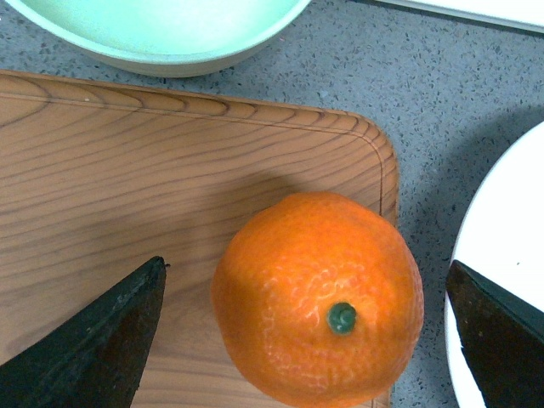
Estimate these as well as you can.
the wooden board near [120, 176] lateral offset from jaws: Left by 8 cm.
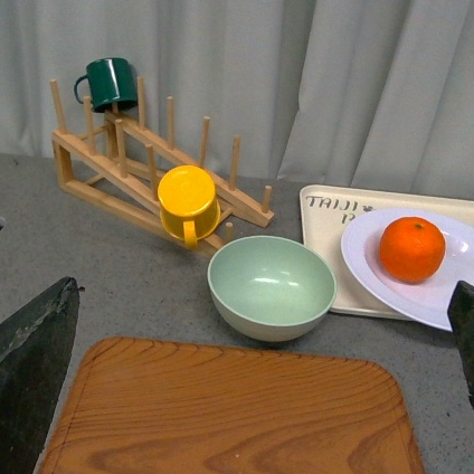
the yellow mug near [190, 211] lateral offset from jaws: Left by 4 cm.
